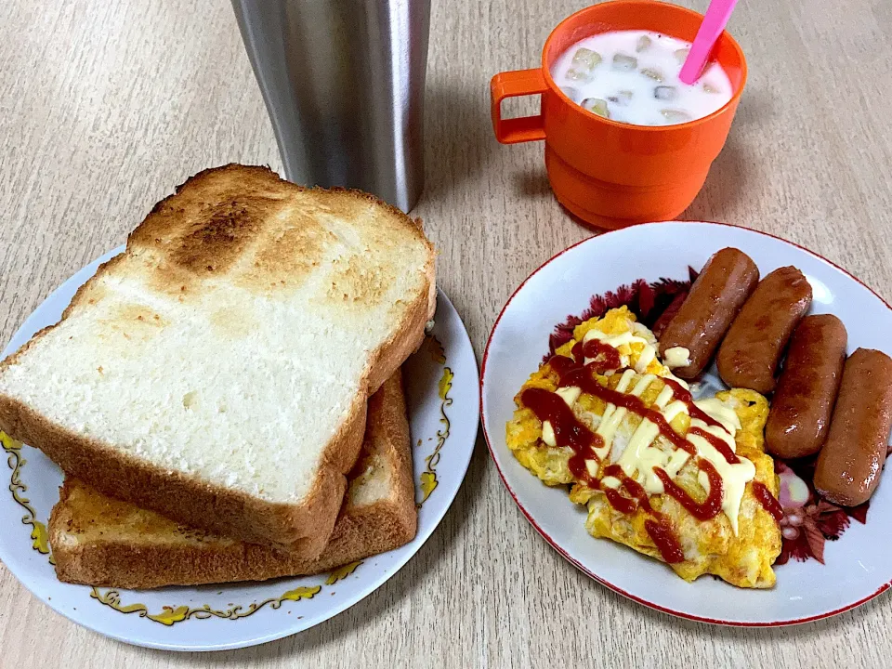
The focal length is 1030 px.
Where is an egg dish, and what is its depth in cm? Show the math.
Location: (651, 454)
Opposite edges: (545, 362), (774, 557)
Size in pixels = sqrt((774 - 545)^2 + (557 - 362)^2) = 301 px
Real size: about 10.4 cm
Depth = focal length * real size / size in pixels = 1030 * 10.4 / 301 = 35.6 cm
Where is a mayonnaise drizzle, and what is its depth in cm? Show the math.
Location: (649, 432)
Opposite edges: (584, 363), (742, 491)
Size in pixels = sqrt((742 - 584)^2 + (491 - 363)^2) = 203 px
Real size: about 7.0 cm
Depth = focal length * real size / size in pixels = 1030 * 7.0 / 203 = 35.5 cm
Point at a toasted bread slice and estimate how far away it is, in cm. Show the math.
Location: (219, 559)
Opposite edges: (58, 565), (412, 484)
Size in pixels = sqrt((412 - 58)^2 + (565 - 484)^2) = 363 px
Real size: about 12.2 cm
Depth = focal length * real size / size in pixels = 1030 * 12.2 / 363 = 34.6 cm
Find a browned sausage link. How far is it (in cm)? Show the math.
Location: (807, 388)
Opposite edges: (787, 457), (828, 314)
Size in pixels = sqrt((828 - 787)^2 + (457 - 314)^2) = 149 px
Real size: about 5.4 cm
Depth = focal length * real size / size in pixels = 1030 * 5.4 / 149 = 37.3 cm
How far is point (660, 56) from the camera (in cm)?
42.9
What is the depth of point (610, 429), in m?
0.36
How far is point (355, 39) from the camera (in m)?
0.37
